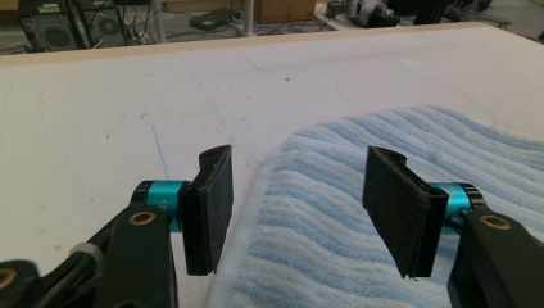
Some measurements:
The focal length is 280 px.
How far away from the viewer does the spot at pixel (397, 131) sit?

The spot at pixel (397, 131) sits about 25.3 centimeters away.

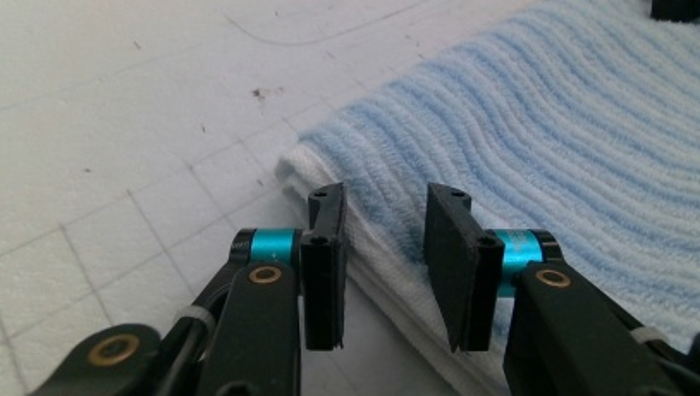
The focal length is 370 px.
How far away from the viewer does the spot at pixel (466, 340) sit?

The spot at pixel (466, 340) sits about 7.4 centimeters away.

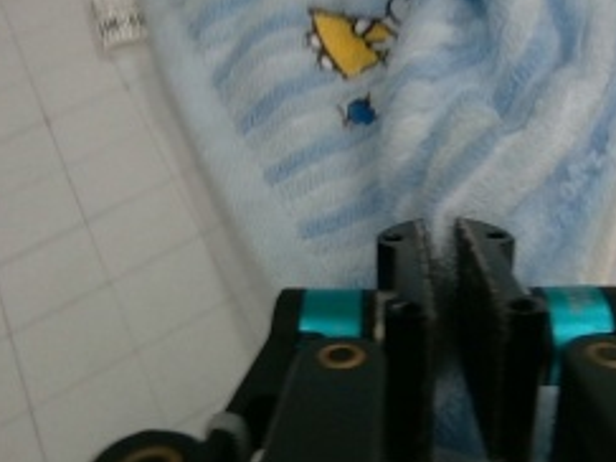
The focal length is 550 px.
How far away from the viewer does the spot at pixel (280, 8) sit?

The spot at pixel (280, 8) sits about 16.6 centimeters away.

